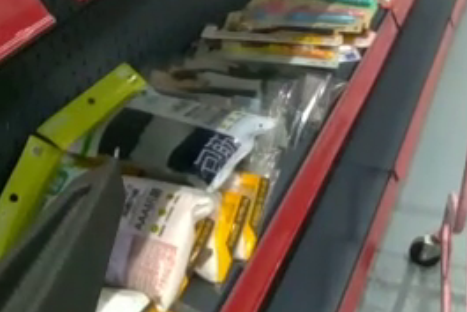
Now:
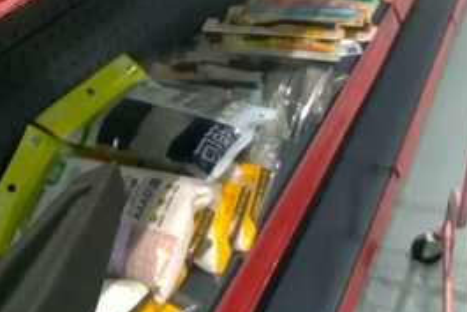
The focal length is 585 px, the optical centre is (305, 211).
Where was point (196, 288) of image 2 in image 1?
[197, 297]
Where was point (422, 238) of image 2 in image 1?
[420, 241]
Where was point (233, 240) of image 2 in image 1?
[233, 249]
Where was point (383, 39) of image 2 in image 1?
[381, 44]
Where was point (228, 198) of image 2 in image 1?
[228, 207]
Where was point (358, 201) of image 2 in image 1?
[356, 205]
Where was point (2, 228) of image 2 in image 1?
[5, 238]
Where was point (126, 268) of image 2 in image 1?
[127, 279]
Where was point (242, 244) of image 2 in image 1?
[242, 252]
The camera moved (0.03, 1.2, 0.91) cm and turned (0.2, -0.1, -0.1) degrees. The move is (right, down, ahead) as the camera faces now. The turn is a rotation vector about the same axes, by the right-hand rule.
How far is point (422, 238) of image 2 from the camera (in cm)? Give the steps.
In image 1: (420, 241)
Lens distortion: small
Corrected for the turn = (420, 241) rotated by (-0.2, 0.1, 0.1) degrees = (421, 243)
Disparity in y = 243 - 238 = 5 px, too small to triangulate
Estimated depth ≈ 125.3 cm
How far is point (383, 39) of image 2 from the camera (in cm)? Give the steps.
In image 1: (381, 44)
Lens distortion: small
Corrected for the turn = (381, 44) rotated by (-0.2, 0.1, 0.1) degrees = (382, 46)
Disparity in y = 46 - 39 = 7 px, too small to triangulate
Estimated depth ≈ 101.6 cm
